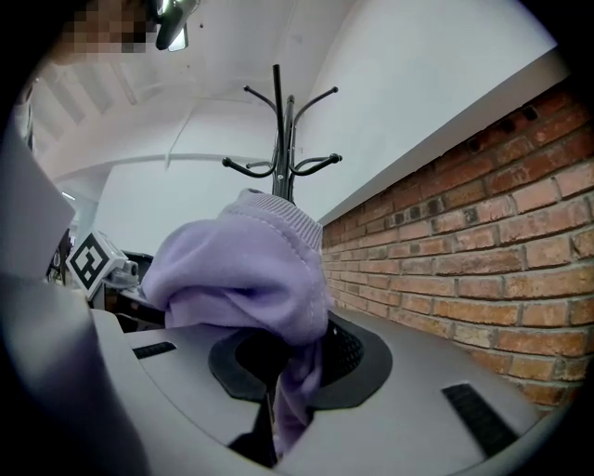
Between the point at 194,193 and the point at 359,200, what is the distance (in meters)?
1.359

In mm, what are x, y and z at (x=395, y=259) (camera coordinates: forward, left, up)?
(444, -348, -86)

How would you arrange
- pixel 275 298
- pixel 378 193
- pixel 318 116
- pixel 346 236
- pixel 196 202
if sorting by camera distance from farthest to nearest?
pixel 196 202 > pixel 318 116 > pixel 346 236 > pixel 378 193 > pixel 275 298

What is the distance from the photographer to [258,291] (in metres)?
0.074

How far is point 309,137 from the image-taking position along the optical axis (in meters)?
1.187

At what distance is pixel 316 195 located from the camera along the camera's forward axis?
88.0 centimetres

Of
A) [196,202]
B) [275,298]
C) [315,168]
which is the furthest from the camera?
[196,202]

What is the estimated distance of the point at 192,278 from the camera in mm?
66

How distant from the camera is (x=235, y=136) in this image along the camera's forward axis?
4.049 ft

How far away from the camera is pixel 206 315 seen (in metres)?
0.070

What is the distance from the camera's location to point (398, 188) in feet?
1.454

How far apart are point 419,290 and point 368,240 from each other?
0.309 meters

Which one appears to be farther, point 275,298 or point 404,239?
point 404,239

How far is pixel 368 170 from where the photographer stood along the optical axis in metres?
0.416

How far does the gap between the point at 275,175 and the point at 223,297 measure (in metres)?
0.294

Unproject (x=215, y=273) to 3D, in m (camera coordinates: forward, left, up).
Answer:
(0.069, 0.046, -0.021)

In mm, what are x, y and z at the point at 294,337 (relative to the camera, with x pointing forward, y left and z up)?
(71, 3, -59)

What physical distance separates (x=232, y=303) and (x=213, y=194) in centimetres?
137.0

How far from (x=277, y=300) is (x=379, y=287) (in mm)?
573

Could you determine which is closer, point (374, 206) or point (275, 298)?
point (275, 298)

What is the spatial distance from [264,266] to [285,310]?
0.088ft

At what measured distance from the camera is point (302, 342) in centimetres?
7.2

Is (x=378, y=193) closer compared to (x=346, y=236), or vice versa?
(x=378, y=193)
